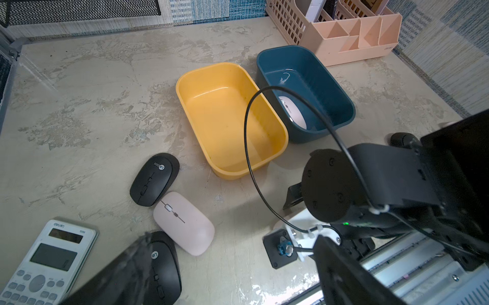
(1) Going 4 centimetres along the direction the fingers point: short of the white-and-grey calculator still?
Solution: Yes
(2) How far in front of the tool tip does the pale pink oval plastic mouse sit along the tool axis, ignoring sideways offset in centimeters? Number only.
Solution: 13.8
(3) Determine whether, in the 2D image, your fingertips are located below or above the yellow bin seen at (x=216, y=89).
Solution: Below
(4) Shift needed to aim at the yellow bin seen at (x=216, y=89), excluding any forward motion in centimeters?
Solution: left: 5.2, then up: 1.7
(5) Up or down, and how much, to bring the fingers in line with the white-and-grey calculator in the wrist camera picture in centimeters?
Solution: down: 17.1
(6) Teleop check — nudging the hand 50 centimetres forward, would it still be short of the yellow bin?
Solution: No
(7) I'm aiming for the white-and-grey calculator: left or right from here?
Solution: left
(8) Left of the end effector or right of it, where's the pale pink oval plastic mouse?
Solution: left
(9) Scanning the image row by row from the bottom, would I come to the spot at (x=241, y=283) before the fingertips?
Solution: Yes
